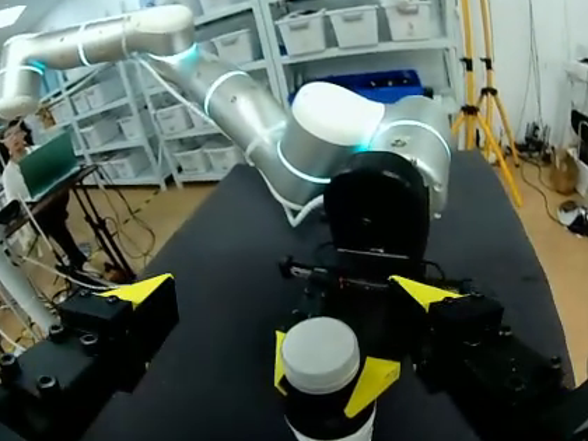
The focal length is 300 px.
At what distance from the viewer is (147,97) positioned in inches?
82.20

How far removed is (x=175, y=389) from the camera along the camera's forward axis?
0.32 m

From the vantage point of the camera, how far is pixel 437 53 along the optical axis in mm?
1664

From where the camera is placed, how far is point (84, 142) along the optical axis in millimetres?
2591

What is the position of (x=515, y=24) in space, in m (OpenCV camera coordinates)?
(1.669, -1.333, 1.327)

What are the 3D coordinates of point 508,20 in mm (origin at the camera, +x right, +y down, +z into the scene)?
(1603, -1355, 1329)

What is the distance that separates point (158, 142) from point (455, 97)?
2459 millimetres

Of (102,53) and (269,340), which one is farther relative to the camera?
(102,53)

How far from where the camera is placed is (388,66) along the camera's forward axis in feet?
6.00

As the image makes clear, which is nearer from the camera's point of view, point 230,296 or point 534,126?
point 230,296

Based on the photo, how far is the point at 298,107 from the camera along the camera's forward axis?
33.0cm

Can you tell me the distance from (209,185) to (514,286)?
7.795 feet

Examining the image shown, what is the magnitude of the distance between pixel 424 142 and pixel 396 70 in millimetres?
1935

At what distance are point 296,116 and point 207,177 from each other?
211.0 centimetres

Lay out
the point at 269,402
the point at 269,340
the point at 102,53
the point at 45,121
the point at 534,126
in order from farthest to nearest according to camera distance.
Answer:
the point at 45,121 > the point at 534,126 > the point at 102,53 > the point at 269,340 > the point at 269,402

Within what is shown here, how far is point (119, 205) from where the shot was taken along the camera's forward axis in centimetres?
250.1

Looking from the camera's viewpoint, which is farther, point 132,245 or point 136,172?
point 136,172

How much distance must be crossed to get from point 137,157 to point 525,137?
11.730ft

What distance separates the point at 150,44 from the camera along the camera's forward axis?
0.43 meters

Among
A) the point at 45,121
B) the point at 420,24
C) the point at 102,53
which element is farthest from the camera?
the point at 45,121

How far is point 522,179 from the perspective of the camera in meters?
1.61

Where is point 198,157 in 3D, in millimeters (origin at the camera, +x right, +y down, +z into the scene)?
(-767, -491, 2229)

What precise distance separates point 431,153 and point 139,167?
292.9 centimetres
